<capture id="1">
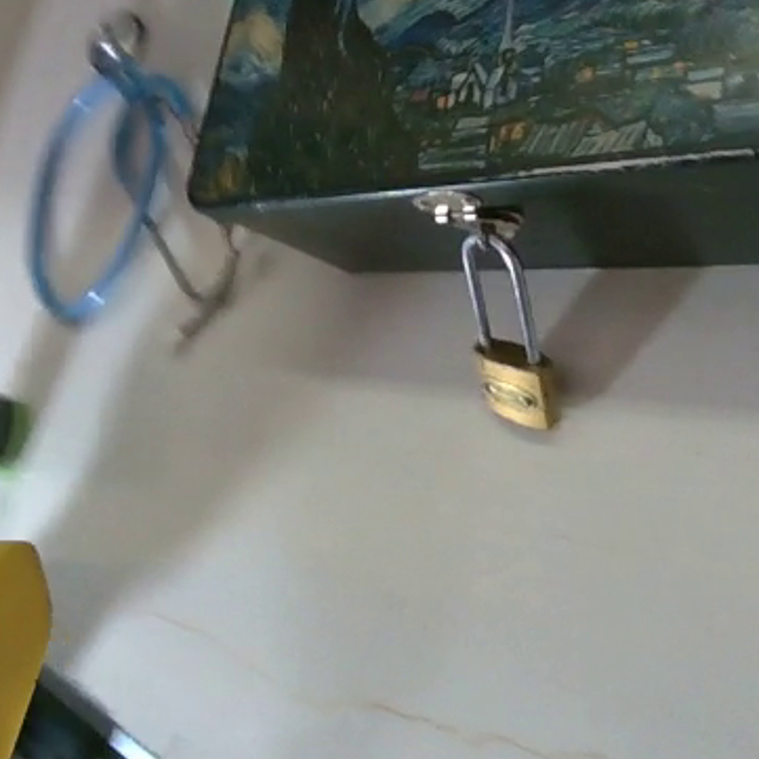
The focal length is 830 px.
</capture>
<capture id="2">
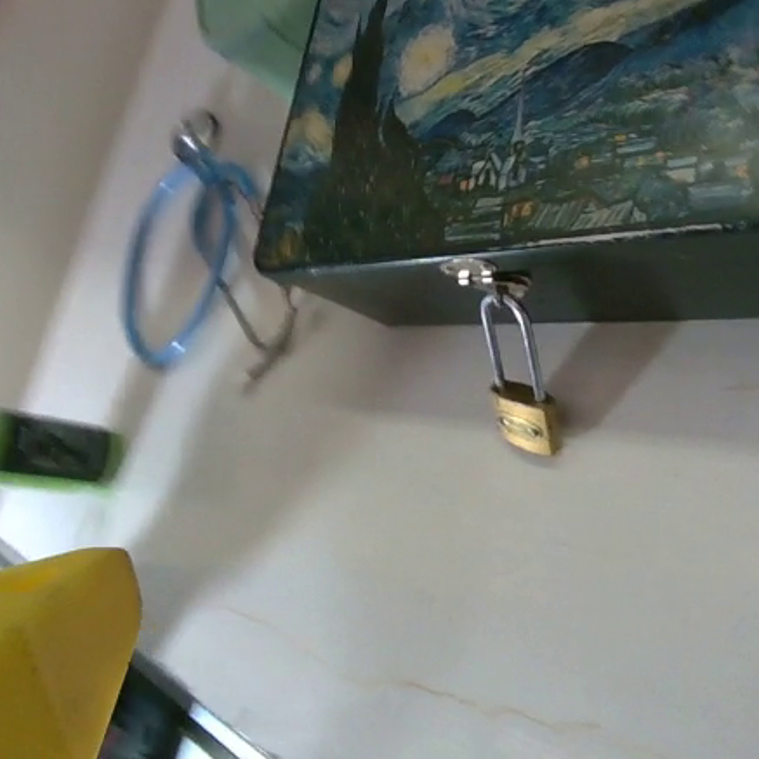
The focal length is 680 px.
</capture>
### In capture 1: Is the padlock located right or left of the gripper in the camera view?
right

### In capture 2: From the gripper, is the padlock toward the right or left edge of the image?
right

